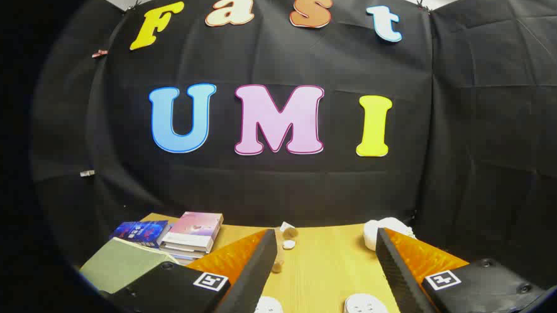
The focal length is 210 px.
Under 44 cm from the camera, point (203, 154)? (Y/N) N
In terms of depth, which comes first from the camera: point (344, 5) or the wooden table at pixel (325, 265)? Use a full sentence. Between point (344, 5) and the wooden table at pixel (325, 265), the one that comes first in depth is the wooden table at pixel (325, 265).
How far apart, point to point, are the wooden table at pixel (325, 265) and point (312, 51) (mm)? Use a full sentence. A straight line from the wooden table at pixel (325, 265) to point (312, 51) would be 922 mm long.
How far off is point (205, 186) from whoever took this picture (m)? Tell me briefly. Point (205, 186) has a depth from the camera of 0.866 m.
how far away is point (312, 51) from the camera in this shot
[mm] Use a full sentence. In this image, the depth of point (312, 51) is roughly 773 mm.
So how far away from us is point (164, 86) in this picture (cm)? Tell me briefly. Point (164, 86) sits 79.7 cm from the camera.
